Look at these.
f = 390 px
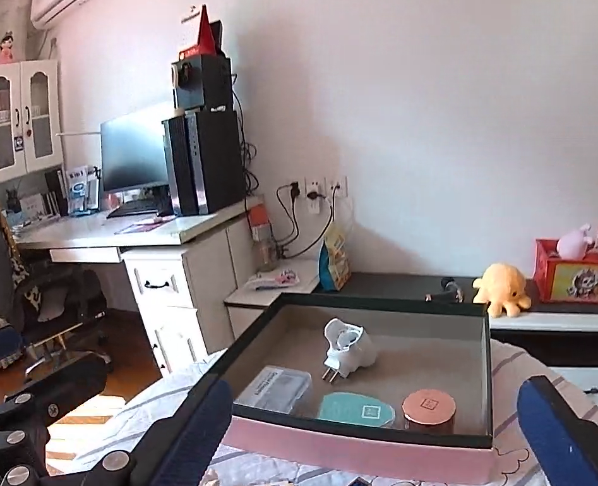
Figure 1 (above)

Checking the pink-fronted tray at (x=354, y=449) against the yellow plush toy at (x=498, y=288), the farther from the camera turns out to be the yellow plush toy.
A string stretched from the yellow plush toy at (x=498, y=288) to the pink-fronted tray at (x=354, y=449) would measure 96.7 cm.
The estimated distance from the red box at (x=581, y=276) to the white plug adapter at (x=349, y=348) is 104.5 cm.
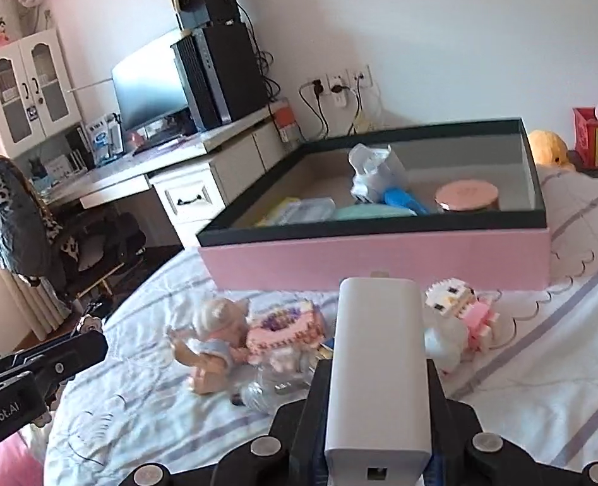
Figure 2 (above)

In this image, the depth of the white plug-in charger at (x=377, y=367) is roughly 8.4 cm.
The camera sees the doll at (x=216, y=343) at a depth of 24.8 cm.
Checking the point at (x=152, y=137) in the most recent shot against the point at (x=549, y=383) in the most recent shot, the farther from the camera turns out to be the point at (x=152, y=137) in the most recent shot.
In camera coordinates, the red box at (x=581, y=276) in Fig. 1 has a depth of 101.4 cm.
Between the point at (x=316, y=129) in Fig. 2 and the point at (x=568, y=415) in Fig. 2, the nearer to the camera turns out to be the point at (x=568, y=415) in Fig. 2.
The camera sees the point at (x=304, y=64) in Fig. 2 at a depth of 141.2 cm.
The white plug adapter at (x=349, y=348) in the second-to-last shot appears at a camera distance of 40.6 cm.
